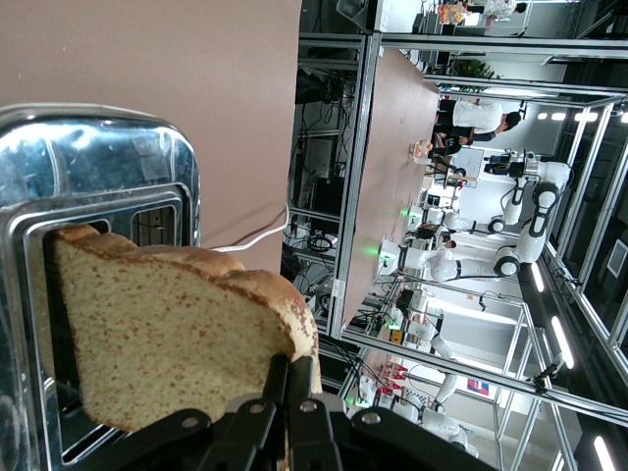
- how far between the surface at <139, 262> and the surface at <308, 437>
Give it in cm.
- about 11.2 centimeters
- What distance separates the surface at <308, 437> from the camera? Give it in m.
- about 0.097 meters
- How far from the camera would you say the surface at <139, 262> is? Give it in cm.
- about 16.8 centimeters
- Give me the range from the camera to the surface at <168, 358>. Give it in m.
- about 0.180 meters
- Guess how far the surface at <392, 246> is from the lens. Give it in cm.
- about 221.5 centimeters
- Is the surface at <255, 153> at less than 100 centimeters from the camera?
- yes
